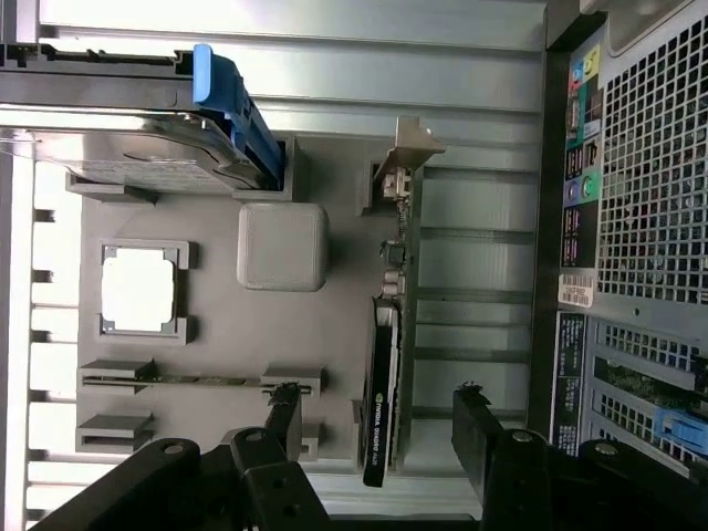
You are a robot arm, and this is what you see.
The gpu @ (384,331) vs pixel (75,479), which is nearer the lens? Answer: gpu @ (384,331)
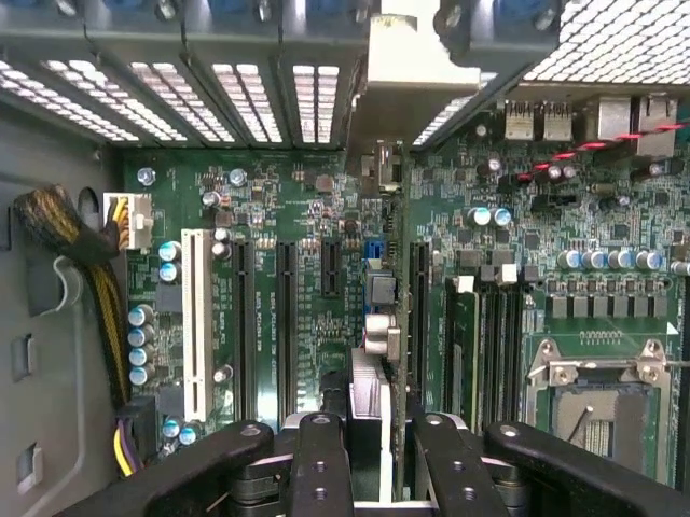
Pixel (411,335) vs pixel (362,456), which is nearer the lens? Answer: pixel (362,456)
